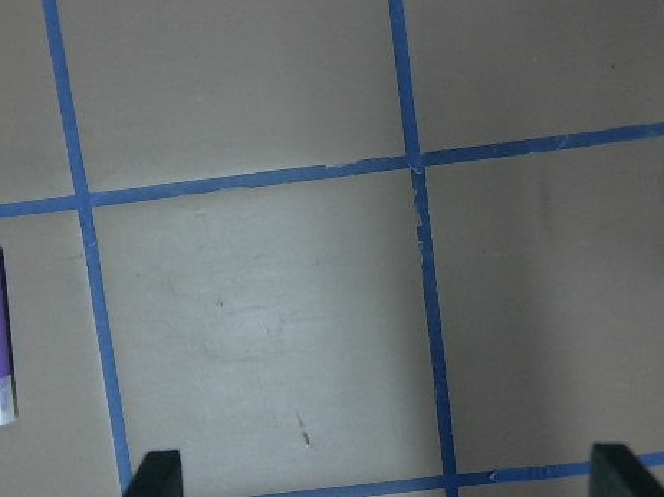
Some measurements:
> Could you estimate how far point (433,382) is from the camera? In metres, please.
0.491
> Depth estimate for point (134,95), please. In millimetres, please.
464
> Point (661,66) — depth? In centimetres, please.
45.0
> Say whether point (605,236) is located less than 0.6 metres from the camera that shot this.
yes
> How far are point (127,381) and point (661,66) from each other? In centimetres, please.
43.8
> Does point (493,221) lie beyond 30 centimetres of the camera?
yes
